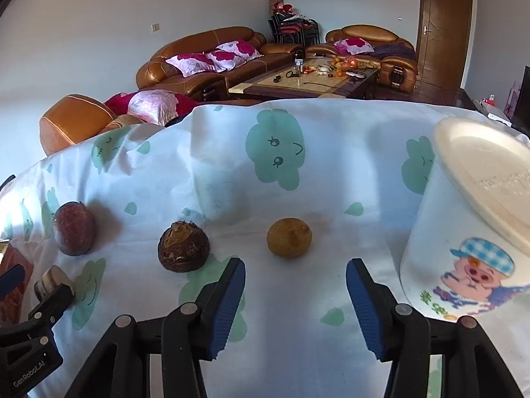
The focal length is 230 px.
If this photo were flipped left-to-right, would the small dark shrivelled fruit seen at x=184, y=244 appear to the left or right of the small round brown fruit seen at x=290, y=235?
right

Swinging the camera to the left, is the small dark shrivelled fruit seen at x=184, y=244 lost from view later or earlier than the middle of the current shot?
later

